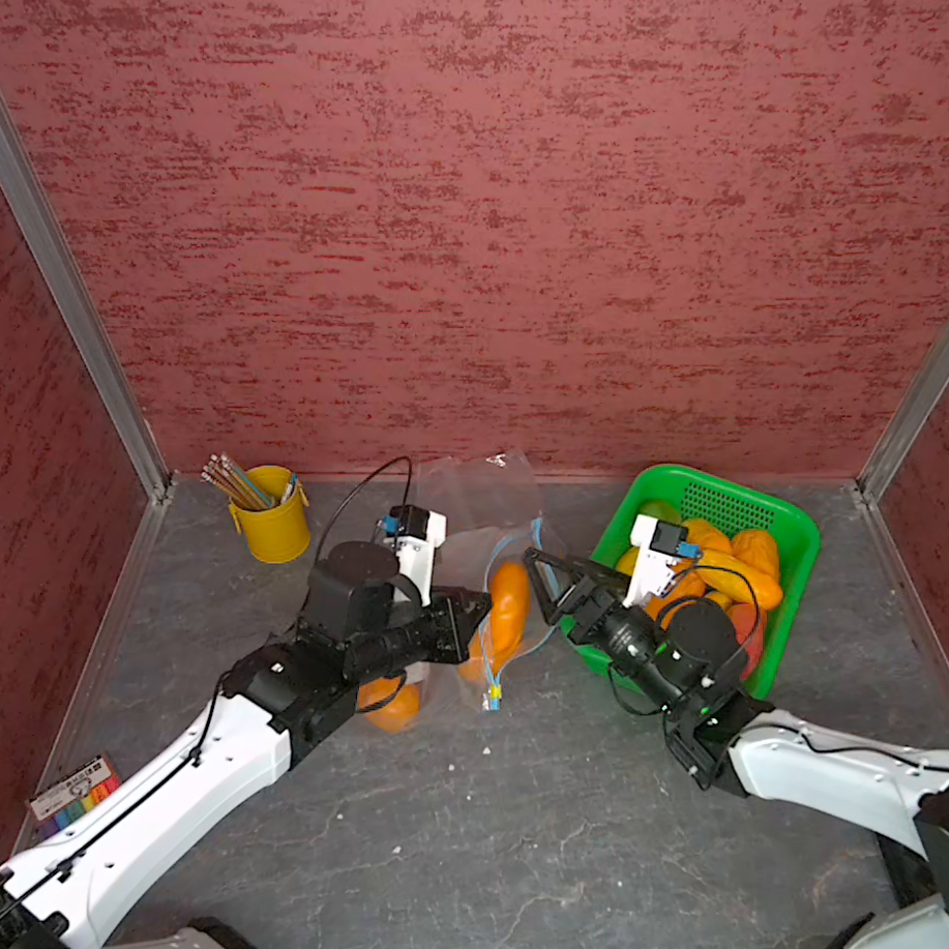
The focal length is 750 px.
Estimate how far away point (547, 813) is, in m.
0.889
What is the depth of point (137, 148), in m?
0.863
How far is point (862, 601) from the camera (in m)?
1.094
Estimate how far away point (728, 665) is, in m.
0.618
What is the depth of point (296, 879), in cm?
84.0
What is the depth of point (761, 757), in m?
0.606
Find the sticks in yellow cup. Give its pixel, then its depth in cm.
(218, 469), 99.8 cm
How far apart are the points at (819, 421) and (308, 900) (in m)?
0.989
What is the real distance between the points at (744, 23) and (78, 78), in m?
0.703
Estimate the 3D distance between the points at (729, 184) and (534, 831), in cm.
79.4
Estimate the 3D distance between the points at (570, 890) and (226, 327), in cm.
85.0
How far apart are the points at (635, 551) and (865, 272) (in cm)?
56.4
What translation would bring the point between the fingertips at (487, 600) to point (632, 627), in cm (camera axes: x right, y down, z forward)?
13.8, 2.2, -5.2
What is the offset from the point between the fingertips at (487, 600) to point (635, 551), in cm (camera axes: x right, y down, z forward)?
14.3, -5.1, -4.3
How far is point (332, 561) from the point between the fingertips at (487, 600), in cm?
22.4
